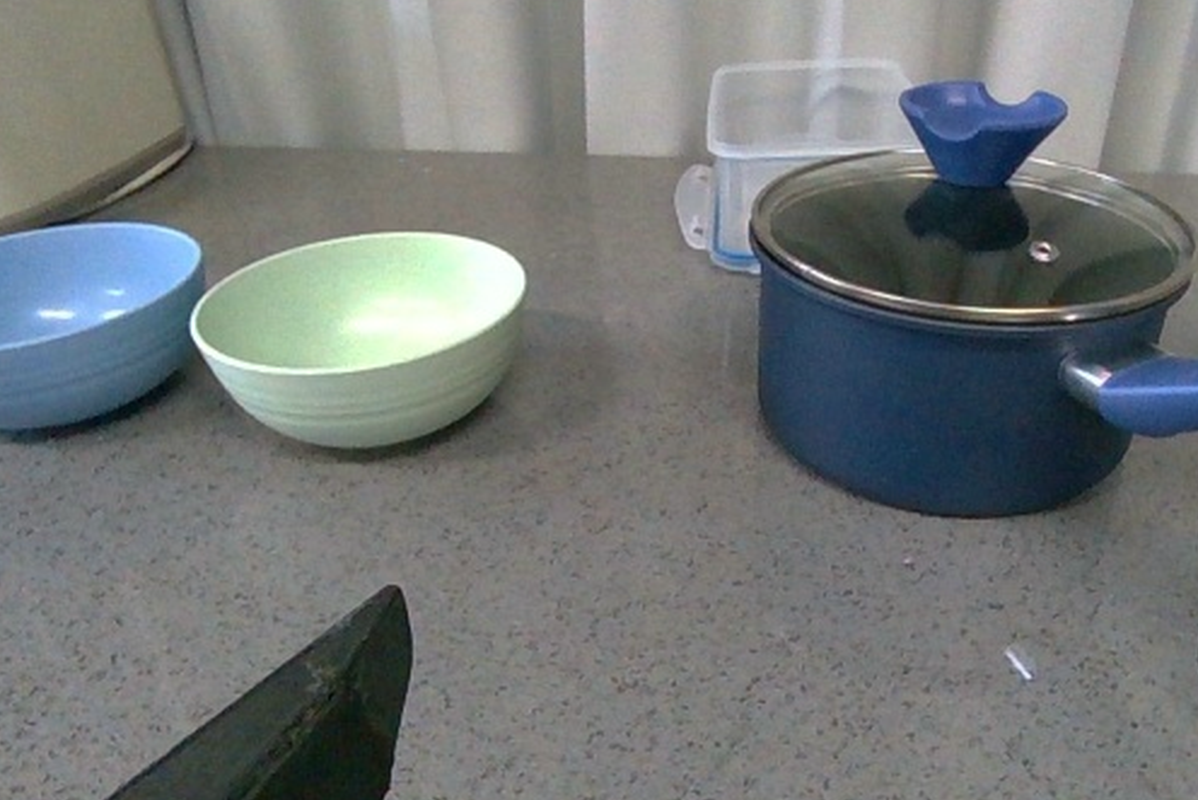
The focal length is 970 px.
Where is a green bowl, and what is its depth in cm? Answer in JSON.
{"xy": [361, 339], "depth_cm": 46.1}
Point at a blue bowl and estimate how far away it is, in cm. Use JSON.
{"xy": [27, 363], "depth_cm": 37.5}
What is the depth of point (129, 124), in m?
0.683
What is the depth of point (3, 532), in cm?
35.8
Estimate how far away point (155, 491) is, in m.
0.380
